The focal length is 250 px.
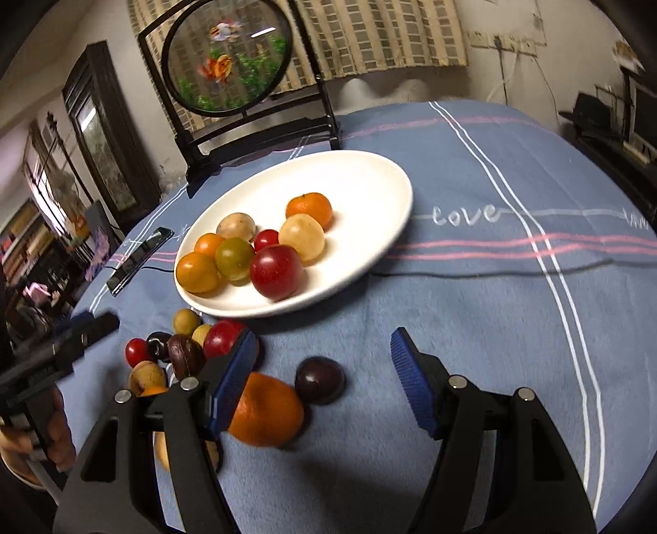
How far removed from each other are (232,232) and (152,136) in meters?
1.55

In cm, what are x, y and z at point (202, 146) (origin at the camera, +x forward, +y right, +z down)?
(117.8, -68.8, -68.4)

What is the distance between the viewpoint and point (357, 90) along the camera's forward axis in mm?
871

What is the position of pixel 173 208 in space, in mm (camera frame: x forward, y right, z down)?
(466, -329, -128)

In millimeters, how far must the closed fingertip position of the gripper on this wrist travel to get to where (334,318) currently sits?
45

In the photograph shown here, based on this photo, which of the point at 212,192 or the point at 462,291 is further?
the point at 212,192

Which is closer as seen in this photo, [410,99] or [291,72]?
[291,72]

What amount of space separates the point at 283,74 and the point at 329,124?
14.2cm

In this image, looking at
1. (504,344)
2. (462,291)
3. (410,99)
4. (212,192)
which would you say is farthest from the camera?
(410,99)

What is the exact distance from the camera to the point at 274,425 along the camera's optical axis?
10.3cm

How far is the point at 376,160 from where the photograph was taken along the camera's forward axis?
26.1 cm

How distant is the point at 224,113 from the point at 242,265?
0.42 meters

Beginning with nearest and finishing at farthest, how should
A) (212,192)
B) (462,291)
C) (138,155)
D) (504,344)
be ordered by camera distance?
(504,344)
(462,291)
(212,192)
(138,155)

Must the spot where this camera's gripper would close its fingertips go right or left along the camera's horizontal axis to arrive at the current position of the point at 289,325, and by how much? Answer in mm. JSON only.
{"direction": "left", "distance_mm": 28}

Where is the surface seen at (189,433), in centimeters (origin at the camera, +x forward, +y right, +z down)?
(5.0, -3.6, 4.4)

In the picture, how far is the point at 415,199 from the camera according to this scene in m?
0.24

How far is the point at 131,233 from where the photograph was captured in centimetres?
43.1

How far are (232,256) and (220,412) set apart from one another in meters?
0.15

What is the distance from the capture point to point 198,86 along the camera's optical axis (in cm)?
38.3

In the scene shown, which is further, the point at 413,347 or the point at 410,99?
the point at 410,99

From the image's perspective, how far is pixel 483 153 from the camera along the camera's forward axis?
0.26m

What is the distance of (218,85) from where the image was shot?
38.7 cm

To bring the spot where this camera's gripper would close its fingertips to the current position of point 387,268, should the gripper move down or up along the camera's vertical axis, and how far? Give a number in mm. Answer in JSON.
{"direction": "up", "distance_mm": 36}

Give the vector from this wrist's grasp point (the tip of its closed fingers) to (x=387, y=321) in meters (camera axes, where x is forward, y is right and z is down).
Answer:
(0.030, 0.040, -0.002)

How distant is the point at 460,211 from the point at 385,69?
34.63 inches

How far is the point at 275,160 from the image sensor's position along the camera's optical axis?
462mm

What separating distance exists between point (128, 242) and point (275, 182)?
36.1 cm
